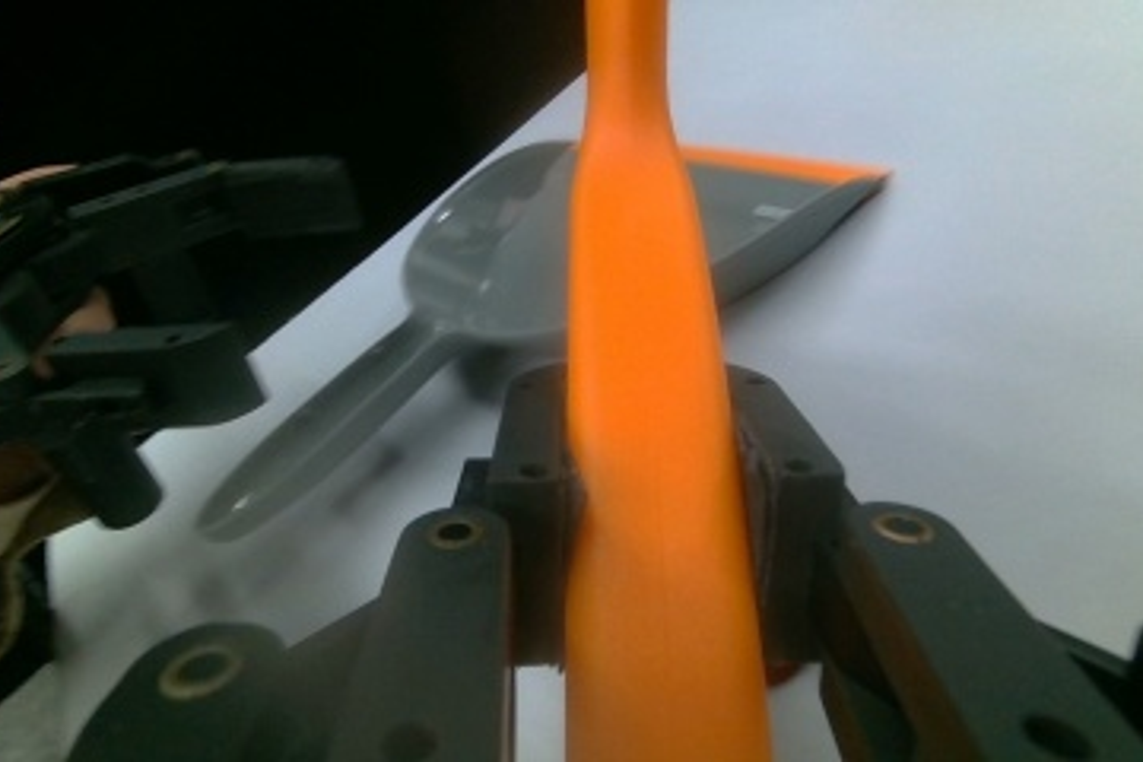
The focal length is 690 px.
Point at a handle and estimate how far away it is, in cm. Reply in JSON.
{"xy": [354, 404], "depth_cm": 23.4}
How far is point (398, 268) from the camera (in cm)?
37.3
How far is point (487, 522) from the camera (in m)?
0.071
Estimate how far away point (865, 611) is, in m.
0.062
